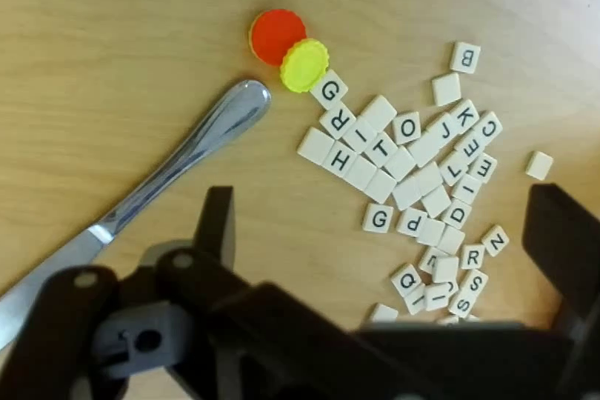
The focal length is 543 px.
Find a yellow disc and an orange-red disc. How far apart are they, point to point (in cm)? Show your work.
Yellow disc: pixel (305, 64), depth: about 31.2 cm
Orange-red disc: pixel (276, 35), depth: about 30.1 cm
Offset in the image plane: about 2.2 cm
Depth offset = 31.2 - 30.1 = 1.1 cm
Straight-line distance = sqrt(offset in the image plane^2 + depth offset^2) = sqrt(2.2^2 + 1.1^2) = 2.5 cm
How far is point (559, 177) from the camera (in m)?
0.420
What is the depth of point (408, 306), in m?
0.387
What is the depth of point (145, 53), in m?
0.289
